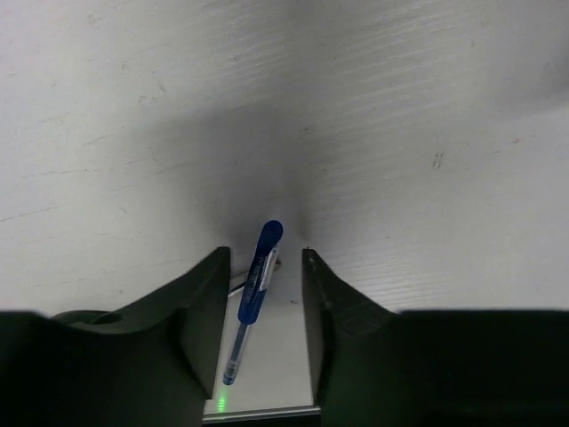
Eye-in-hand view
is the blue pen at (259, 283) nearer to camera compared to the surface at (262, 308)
yes

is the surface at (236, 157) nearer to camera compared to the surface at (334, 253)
yes

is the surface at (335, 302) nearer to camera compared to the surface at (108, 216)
yes

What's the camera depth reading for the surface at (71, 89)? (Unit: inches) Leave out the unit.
4.3

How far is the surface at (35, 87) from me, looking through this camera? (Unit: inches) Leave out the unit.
4.3

